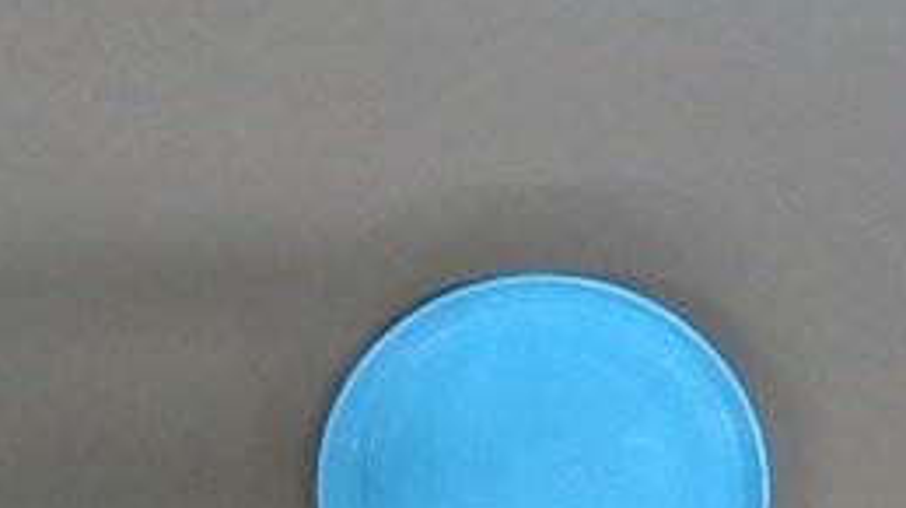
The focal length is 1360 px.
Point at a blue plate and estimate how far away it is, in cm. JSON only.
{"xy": [547, 457], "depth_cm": 61.1}
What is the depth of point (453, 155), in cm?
58.9
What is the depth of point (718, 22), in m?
0.572
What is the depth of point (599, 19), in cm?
57.4
